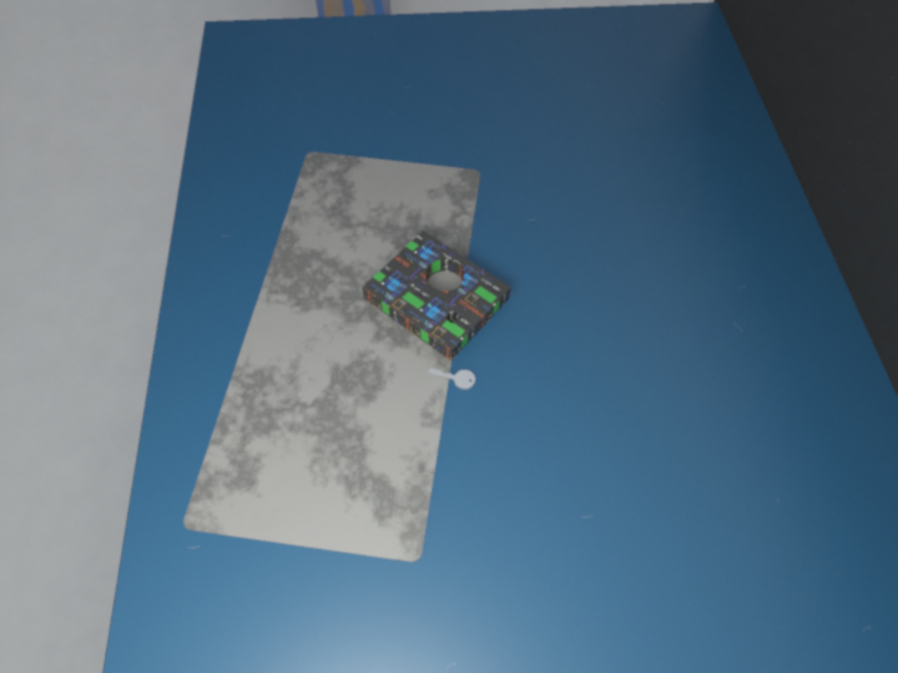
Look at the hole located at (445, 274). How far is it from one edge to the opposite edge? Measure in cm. 4.7
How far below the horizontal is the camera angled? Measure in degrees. 59
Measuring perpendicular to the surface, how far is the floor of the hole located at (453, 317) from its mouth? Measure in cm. 1.5
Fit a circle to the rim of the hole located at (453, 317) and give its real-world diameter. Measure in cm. 1.5
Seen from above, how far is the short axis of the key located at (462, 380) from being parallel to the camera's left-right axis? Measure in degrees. 84
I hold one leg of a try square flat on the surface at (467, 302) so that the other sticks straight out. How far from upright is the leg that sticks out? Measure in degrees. 0
